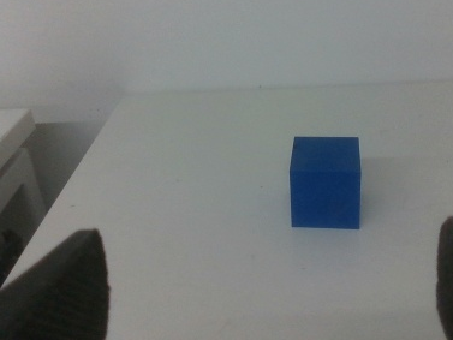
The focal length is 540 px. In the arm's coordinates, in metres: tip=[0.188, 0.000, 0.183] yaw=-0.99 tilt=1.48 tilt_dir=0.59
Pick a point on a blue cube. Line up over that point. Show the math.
Blue cube: at (326, 183)
Spot straight below the gripper: below the image
Gap right in the image: about 0.038 m
Gap up in the image: about 0.237 m
Image right, in the arm's axes = (cos(yaw), sin(yaw)) = (cos(-0.99), sin(-0.99)) = (0.549, -0.836)
Image up, in the arm's axes = (-sin(yaw), cos(yaw)) = (0.836, 0.549)
Move = gap right * image right + gap up * image up = 0.038 * (0.549, -0.836) + 0.237 * (0.836, 0.549) = (0.219, 0.098) m
Goal = tip + move = (0.188, 0.000) + (0.219, 0.098) = (0.407, 0.098) m
Distance to move = sqrt(0.219^2 + 0.098^2) = 0.240 m
Already lined up (within 0.02 m)? 0.240 >= 0.02, so no
